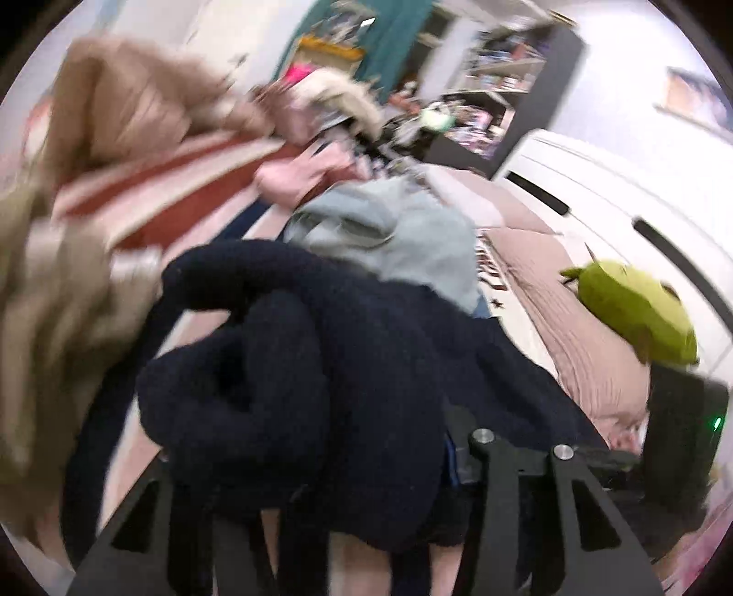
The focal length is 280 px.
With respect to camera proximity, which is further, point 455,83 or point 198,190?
point 455,83

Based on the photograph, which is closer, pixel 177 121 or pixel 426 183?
pixel 177 121

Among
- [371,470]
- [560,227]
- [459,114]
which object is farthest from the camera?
[459,114]

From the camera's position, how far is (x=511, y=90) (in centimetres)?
112.6

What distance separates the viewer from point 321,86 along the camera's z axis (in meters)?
1.224

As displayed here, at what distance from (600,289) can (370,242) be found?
512 millimetres

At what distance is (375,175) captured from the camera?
921mm

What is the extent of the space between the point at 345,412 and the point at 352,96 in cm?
181.9

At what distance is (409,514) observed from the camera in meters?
0.063

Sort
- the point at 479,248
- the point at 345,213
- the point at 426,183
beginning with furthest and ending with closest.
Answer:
the point at 426,183 > the point at 479,248 > the point at 345,213

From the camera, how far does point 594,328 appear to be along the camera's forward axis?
41.1 cm

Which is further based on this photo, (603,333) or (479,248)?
(479,248)

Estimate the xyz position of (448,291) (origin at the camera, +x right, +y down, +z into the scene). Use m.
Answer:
(0.114, -0.027, 0.377)

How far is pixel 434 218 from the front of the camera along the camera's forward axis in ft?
1.273

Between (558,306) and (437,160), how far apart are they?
3.748ft

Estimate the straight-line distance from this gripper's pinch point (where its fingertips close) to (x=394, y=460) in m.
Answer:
0.066

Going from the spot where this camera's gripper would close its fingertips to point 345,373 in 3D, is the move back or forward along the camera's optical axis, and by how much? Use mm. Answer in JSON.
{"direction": "back", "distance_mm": 62}

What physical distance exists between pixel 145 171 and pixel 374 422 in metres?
0.548

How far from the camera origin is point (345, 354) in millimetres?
69

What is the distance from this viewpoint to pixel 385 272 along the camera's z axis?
353mm

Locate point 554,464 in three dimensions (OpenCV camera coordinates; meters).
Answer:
(0.057, 0.047, 0.062)

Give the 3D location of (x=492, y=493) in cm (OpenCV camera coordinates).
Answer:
(3.1, 4.5, 5.3)

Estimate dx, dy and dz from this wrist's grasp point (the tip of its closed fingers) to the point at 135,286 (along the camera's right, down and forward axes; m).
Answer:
(-0.179, -0.053, 0.033)

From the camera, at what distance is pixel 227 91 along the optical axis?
629 mm

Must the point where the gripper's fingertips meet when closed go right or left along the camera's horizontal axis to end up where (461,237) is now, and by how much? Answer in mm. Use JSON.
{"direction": "right", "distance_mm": 145}

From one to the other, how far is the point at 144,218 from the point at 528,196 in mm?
1367

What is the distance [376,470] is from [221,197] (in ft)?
1.440
